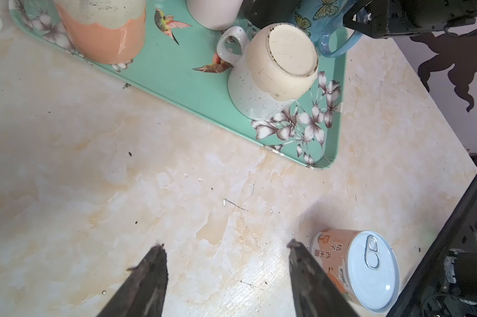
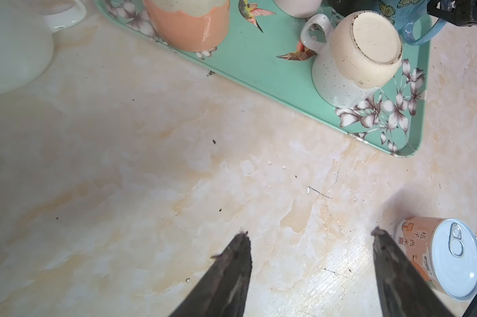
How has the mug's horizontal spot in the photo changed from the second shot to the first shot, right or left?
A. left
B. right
A
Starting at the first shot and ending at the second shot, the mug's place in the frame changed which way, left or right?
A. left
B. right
B
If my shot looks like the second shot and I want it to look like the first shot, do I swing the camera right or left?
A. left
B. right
B
